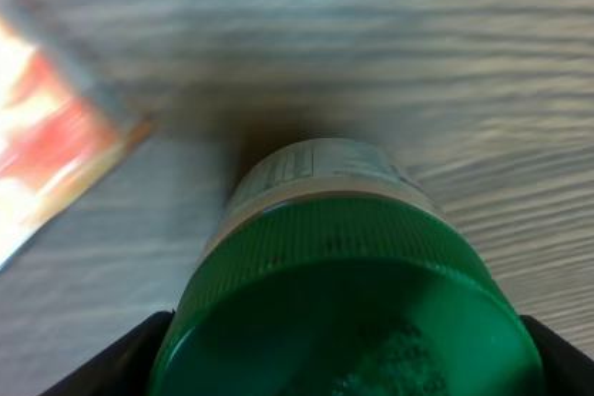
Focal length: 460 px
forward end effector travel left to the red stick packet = 3.0cm
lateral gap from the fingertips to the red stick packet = 8.0cm to the left
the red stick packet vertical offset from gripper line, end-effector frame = 3.4cm up
